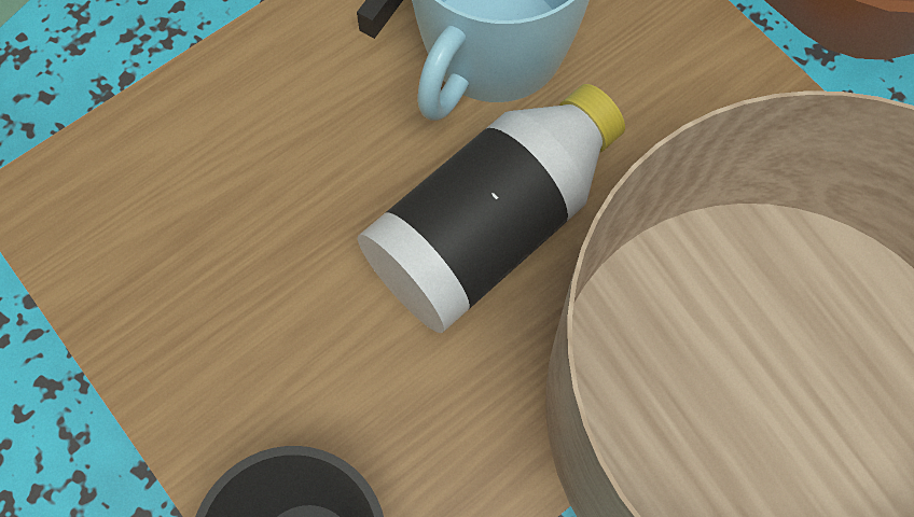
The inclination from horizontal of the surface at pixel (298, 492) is 73°.
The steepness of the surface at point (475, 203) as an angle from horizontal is 6°.
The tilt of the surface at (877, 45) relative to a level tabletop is 90°.
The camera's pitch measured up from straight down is 21°.
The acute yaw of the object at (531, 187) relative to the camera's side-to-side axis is 43°.
